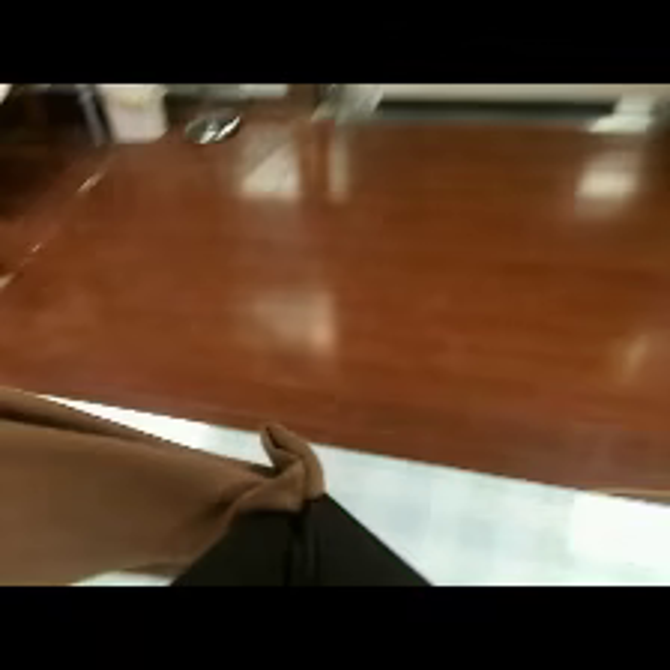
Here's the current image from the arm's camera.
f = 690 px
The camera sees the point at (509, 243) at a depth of 102.1 centimetres.
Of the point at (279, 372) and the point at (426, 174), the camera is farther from the point at (426, 174).
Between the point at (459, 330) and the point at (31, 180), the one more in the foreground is the point at (459, 330).
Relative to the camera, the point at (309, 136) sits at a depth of 131.4 centimetres.
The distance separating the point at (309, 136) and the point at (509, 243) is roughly 48.8 centimetres.
